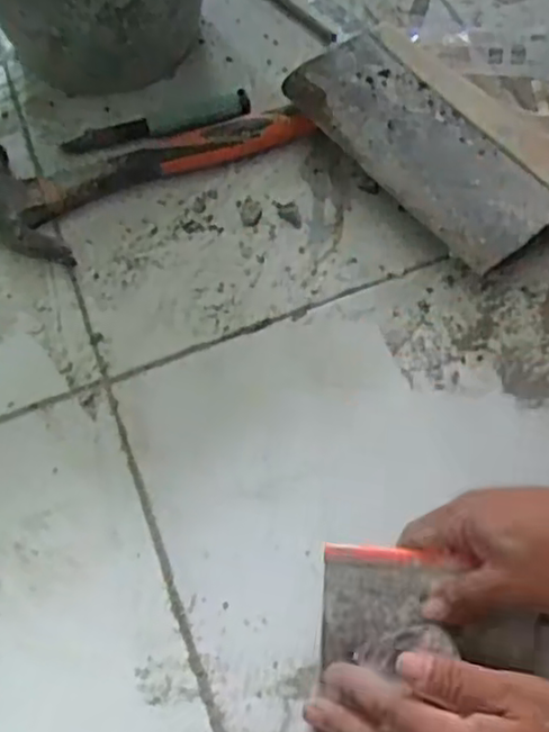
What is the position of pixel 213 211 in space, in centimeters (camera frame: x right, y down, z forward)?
(-4.9, -12.4, 59.9)

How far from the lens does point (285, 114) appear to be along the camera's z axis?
60.7 centimetres

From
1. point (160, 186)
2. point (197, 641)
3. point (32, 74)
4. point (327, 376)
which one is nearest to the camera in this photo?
point (197, 641)

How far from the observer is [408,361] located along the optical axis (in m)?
0.542

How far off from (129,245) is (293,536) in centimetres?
25.4

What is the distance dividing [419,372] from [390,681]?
20.1 centimetres

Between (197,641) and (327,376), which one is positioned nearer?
(197,641)

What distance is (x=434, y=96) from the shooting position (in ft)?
1.934

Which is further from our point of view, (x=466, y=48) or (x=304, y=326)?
(x=466, y=48)

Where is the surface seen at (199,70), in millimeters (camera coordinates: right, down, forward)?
(-67, -267, 664)

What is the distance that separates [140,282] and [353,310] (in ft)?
0.531

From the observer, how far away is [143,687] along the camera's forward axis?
0.464m

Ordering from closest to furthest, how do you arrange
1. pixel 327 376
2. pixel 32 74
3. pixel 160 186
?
pixel 327 376, pixel 160 186, pixel 32 74

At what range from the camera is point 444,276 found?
57.4cm

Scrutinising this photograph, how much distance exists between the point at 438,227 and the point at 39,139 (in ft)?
1.137

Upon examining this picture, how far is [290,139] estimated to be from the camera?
617mm

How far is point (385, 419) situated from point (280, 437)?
73 millimetres

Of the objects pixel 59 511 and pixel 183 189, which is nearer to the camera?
pixel 59 511

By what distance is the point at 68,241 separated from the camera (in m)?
0.592

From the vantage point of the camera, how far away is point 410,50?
24.35 inches

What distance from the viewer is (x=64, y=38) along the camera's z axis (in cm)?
58.9

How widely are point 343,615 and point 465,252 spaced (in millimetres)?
255

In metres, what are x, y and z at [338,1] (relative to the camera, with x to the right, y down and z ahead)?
(0.060, -0.346, 0.690)
